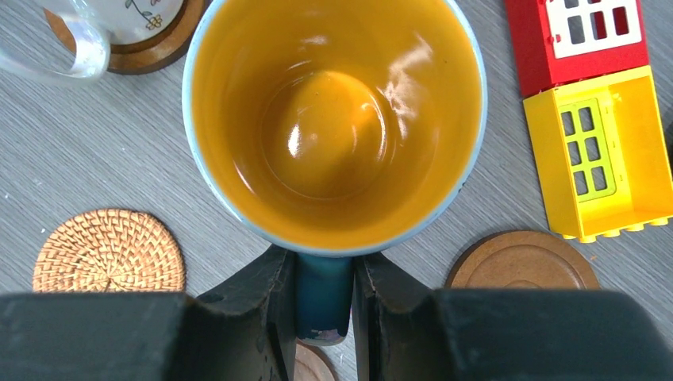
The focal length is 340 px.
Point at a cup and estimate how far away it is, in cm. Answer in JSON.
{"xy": [335, 85], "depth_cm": 13.1}
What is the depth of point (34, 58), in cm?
23.8
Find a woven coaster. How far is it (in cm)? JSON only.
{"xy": [110, 252], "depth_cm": 23.0}
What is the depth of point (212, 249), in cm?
23.8
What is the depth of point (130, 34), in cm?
21.1
